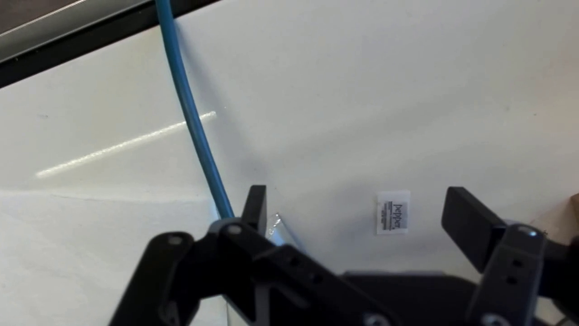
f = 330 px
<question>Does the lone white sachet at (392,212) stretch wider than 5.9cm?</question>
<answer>Nope.</answer>
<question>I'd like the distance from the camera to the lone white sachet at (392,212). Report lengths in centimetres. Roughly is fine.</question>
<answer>Approximately 26cm.</answer>
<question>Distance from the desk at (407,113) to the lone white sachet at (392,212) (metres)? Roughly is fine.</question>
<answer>Roughly 0.08m.</answer>
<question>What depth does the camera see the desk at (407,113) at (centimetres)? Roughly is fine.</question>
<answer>Close to 23cm.</answer>
